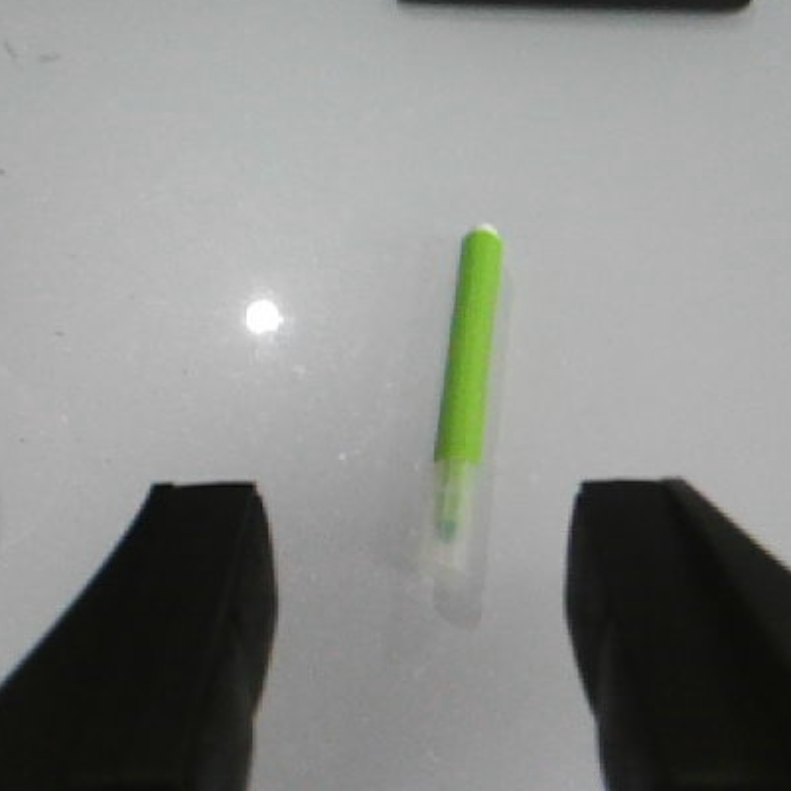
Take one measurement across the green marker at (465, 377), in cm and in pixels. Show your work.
Real size: about 12.0 cm
Opposite edges: (448, 552), (481, 226)
Apparent size = sqrt((481 - 448)^2 + (552 - 226)^2) = 328 px
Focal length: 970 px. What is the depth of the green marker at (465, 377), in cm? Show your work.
Depth = focal length * real size / apparent size = 970 * 12.0 / 328 = 35.5 cm
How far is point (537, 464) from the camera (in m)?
0.328
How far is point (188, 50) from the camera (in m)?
0.445
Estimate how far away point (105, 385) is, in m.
0.356
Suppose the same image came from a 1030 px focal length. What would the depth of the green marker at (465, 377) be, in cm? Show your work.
Depth = focal length * real size / apparent size = 1030 * 12.0 / 328 = 37.7 cm
